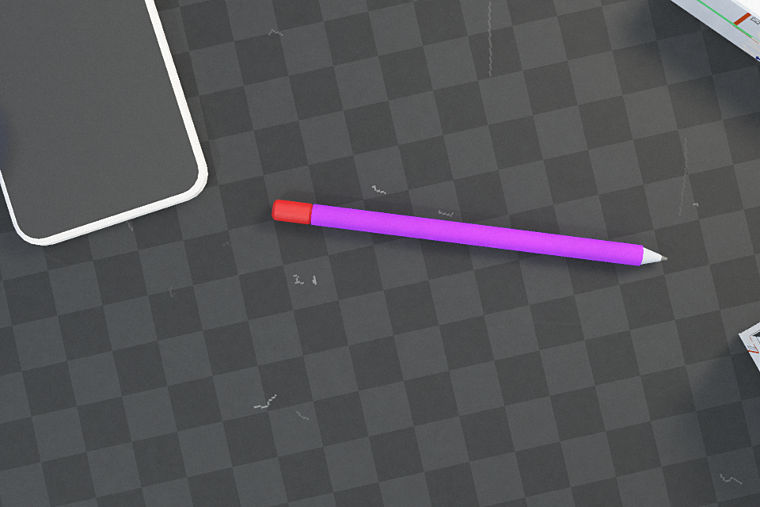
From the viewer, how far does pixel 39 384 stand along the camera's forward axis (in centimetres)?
33.5

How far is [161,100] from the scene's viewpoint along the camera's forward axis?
33.0 centimetres

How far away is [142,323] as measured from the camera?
1.101 ft

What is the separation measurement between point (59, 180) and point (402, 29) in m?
0.139

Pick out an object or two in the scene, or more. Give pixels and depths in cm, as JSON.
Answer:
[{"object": "pen", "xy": [463, 233], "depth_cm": 32.9}]

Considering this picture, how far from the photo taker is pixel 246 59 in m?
0.339

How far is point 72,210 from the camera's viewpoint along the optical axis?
0.329 metres

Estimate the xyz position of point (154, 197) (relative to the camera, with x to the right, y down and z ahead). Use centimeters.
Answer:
(-8.2, -2.0, 32.9)

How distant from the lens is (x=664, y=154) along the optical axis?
0.337 metres

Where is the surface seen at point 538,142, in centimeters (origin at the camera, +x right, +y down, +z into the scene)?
(6.0, -4.2, 33.7)

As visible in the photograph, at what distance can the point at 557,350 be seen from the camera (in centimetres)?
33.5

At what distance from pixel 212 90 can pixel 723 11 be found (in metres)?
0.188

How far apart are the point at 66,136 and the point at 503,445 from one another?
19.7cm

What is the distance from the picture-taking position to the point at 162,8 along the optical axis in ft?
1.113

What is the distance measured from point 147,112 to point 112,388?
0.103m
